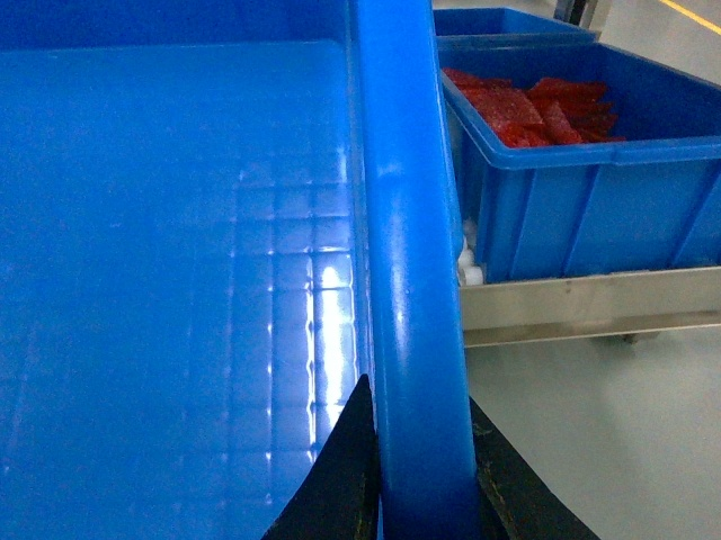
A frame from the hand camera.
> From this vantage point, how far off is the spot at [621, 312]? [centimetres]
56.6
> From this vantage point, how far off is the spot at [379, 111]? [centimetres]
9.1
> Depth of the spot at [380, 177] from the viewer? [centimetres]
8.8
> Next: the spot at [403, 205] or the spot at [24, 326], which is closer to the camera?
spot at [403, 205]
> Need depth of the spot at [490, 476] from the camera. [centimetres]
7.1
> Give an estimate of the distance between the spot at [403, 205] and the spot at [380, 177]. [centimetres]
0.8
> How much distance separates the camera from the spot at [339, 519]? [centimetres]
6.2
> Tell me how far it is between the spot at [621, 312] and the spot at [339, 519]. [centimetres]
59.9
